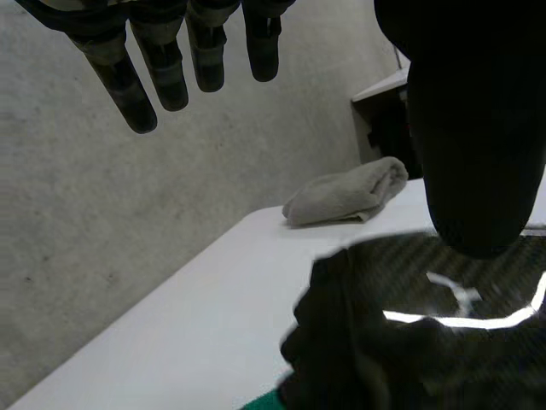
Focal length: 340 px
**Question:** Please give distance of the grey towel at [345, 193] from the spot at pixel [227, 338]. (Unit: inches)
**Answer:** 12.6

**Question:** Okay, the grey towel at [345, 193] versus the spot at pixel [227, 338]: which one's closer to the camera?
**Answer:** spot at pixel [227, 338]

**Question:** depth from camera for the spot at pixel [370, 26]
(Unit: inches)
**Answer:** 81.9

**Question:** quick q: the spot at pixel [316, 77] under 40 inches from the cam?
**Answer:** no

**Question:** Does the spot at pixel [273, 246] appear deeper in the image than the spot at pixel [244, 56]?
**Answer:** no

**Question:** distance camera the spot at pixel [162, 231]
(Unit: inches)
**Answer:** 29.4

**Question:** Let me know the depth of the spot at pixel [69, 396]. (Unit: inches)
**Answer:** 18.0

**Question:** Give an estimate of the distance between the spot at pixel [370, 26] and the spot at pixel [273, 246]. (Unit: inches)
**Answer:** 77.2

